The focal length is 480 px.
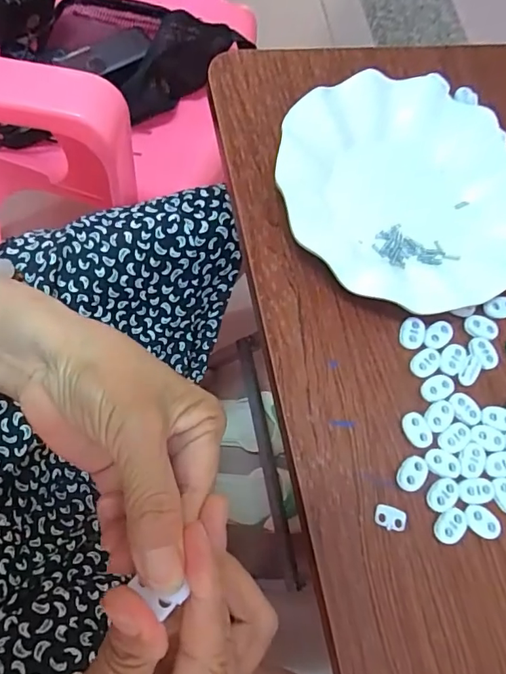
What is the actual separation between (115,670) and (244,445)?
642 millimetres

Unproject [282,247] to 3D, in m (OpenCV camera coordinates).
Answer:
(0.018, -0.062, 0.350)

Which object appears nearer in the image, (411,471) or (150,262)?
(411,471)

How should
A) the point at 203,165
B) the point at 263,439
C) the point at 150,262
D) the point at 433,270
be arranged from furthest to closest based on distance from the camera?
1. the point at 263,439
2. the point at 203,165
3. the point at 150,262
4. the point at 433,270

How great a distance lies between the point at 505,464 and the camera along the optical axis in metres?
0.33

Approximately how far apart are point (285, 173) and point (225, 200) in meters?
0.15

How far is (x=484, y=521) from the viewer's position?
1.013 feet

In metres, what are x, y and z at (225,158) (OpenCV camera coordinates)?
(-0.022, -0.131, 0.368)

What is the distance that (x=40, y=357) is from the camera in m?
0.20

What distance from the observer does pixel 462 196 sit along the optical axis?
394 mm

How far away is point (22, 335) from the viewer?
0.668 ft

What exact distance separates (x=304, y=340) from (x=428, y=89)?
0.772ft

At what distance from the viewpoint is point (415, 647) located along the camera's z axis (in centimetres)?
28.0

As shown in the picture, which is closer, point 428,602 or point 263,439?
point 428,602

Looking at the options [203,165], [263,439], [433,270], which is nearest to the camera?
[433,270]

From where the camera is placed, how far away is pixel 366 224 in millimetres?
368

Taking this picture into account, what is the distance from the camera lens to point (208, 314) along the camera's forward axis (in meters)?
0.53

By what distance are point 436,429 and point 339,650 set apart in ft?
0.48

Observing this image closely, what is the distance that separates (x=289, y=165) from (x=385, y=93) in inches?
4.67

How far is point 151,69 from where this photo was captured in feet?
1.93

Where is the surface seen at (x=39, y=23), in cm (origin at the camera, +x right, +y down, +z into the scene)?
(-29.2, -42.3, 65.1)

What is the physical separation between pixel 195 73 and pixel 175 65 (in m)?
0.03

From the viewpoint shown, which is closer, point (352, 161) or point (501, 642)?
point (501, 642)
